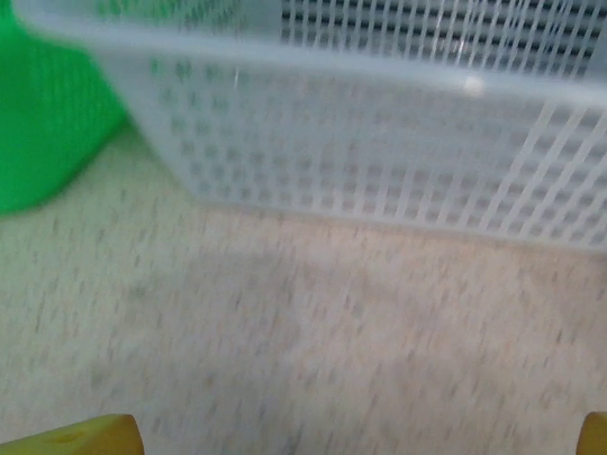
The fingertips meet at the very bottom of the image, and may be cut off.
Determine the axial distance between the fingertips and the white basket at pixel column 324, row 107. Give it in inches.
roughly 4in
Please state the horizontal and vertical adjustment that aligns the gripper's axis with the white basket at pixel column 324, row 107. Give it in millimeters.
12mm left / 56mm up
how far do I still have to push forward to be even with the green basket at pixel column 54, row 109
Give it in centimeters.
roughly 15cm
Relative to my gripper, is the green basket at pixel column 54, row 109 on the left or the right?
left
